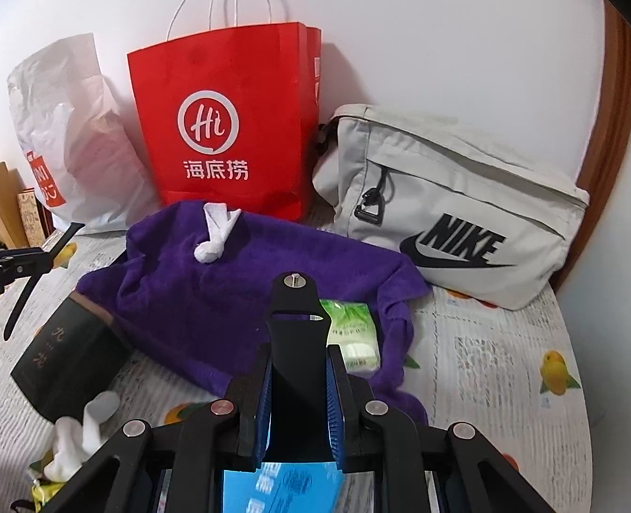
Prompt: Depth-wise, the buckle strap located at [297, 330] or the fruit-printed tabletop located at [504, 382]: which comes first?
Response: buckle strap

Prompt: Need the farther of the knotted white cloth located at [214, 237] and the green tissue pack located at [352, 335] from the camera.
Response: knotted white cloth

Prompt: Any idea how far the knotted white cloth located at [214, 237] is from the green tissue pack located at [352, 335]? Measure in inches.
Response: 8.3

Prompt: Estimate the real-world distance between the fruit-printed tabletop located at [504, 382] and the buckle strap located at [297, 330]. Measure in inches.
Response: 10.4

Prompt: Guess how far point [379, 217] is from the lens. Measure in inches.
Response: 12.0

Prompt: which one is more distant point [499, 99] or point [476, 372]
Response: point [499, 99]

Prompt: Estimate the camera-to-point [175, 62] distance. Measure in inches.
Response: 10.0

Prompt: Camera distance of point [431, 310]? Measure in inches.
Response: 12.0

